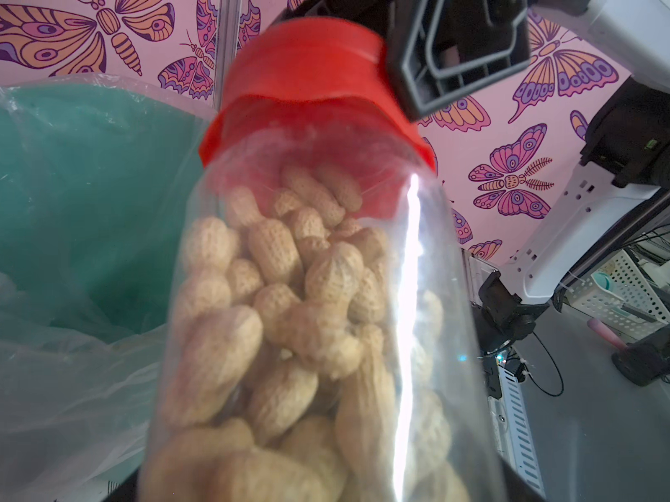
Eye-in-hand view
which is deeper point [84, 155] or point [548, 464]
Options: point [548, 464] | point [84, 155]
point [548, 464]
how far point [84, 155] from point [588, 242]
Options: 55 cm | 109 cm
55 cm
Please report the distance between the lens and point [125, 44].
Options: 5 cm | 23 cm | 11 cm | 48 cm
48 cm
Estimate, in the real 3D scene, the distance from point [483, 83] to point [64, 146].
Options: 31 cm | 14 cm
31 cm
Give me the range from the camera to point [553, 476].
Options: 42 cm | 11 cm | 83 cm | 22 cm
42 cm
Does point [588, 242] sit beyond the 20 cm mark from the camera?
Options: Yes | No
Yes
